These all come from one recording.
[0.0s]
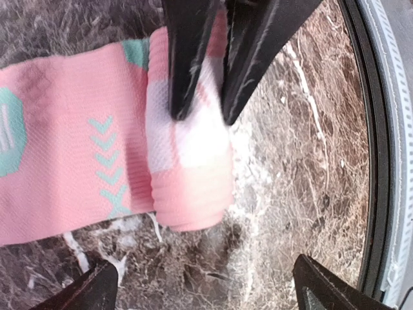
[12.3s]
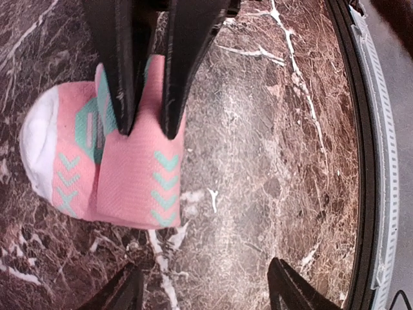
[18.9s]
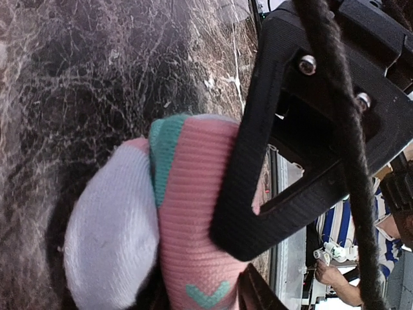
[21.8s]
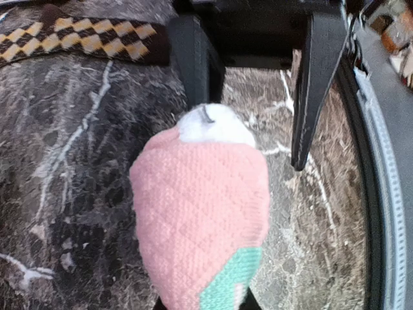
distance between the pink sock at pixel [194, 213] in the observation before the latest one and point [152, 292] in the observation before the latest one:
3.4 centimeters
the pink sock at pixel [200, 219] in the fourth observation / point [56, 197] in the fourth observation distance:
15.8 centimeters
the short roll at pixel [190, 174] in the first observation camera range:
7.9 centimeters
